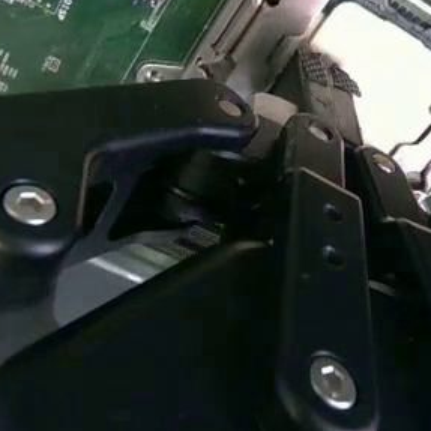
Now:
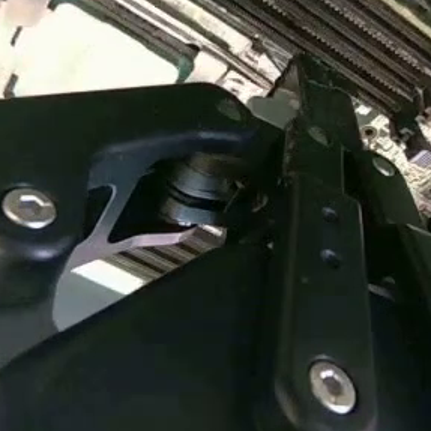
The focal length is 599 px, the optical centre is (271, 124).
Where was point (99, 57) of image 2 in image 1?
[373, 61]
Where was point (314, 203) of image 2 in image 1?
on the gripper
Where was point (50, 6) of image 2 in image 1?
[325, 9]
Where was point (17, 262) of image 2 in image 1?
on the gripper
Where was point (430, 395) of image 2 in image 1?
on the gripper
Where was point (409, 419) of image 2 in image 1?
on the gripper
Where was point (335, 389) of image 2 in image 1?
on the gripper
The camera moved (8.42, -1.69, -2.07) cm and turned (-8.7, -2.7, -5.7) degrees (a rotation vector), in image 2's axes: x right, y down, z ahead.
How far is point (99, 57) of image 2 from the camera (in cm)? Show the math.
In image 1: (373, 61)
Lens distortion: small
With the camera's turn undone = (373, 61) rotated by (8.7, 2.7, 5.7) degrees = (416, -22)
Parallax in x = 416 - 99 = 317 px
Pixels from centre = 416 - 271 = 145 px
Depth = (focal length * move right - pixels from centre * move ahead) / parallax = (599 * 8.42 - 145 * (-2.07)) / 317 = (5043.58 - (-300.15)) / 317 = 5343.73 / 317 = 16.9 cm
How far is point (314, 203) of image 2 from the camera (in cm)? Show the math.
In image 1: it moves with the camera, so can't triangulate
Depth: about 9.2 cm
